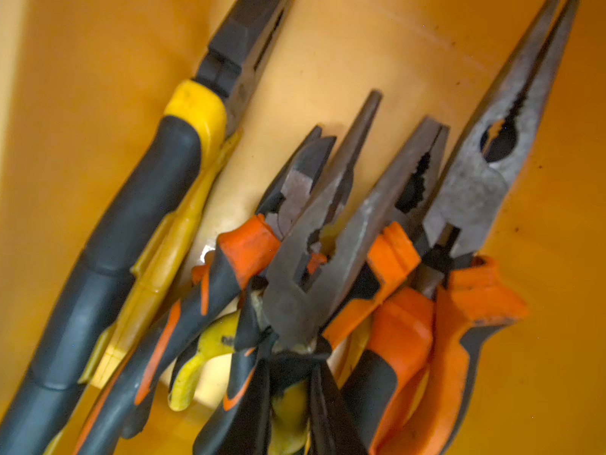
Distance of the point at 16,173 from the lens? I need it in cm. 6.4 cm.
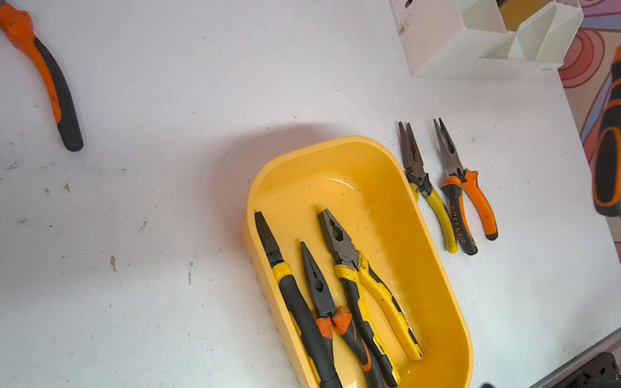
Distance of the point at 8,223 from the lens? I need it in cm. 23.4 cm.
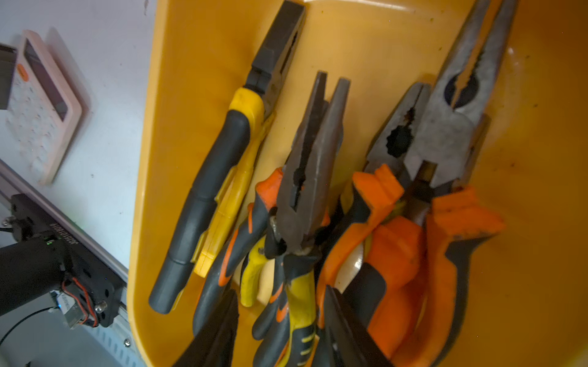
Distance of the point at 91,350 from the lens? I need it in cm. 27.9 cm.
